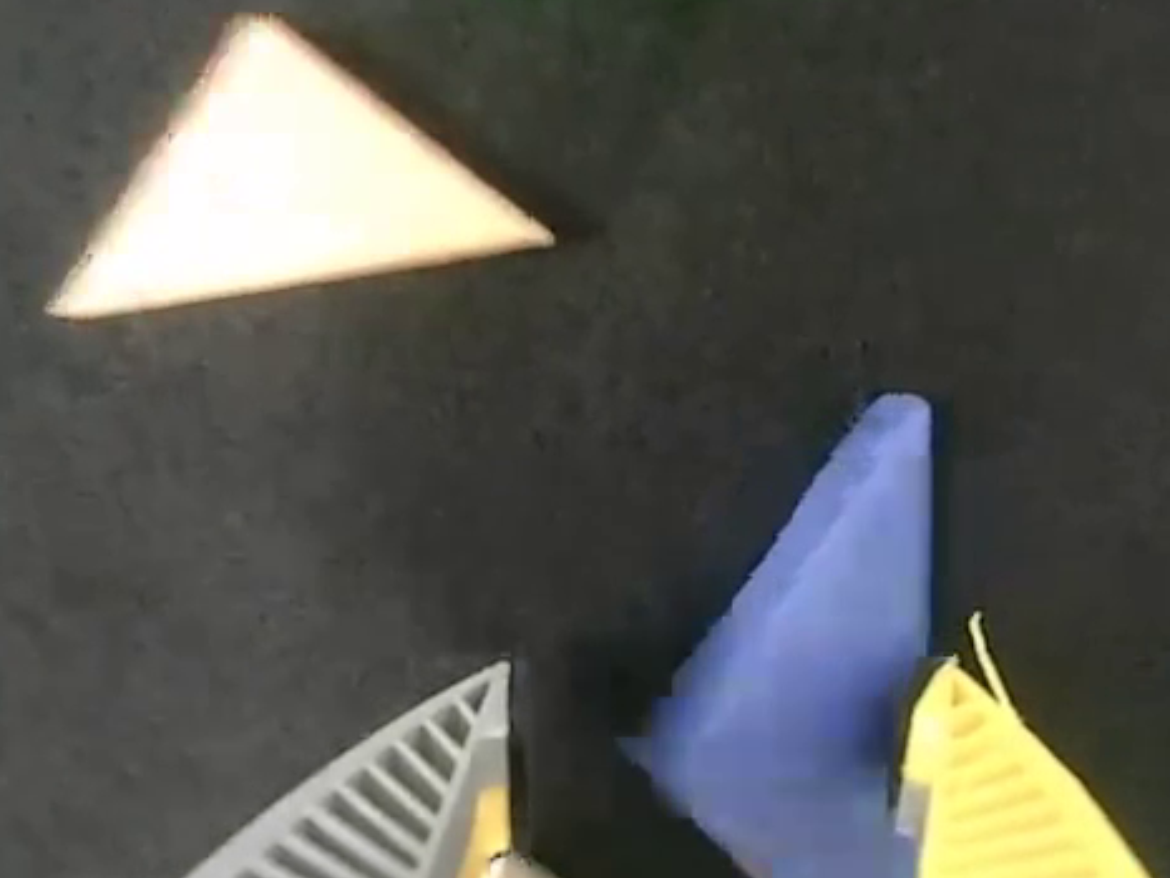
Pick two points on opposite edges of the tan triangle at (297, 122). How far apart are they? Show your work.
Real span ≈ 2.4 cm
Opposite edges: (281, 15), (323, 283)
Apparent span = √((323 − 281)² + (283 − 15)²) = 271 px
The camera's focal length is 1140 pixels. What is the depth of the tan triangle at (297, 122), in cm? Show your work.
Depth = focal length × real span / apparent span = 1140 × 2.4 / 271 = 10.1 cm
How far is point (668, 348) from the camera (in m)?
0.11
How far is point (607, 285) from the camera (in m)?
0.11
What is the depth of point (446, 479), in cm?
11.3
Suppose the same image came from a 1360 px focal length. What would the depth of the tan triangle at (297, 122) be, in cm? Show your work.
Depth = focal length × real span / apparent span = 1360 × 2.4 / 271 = 12.0 cm
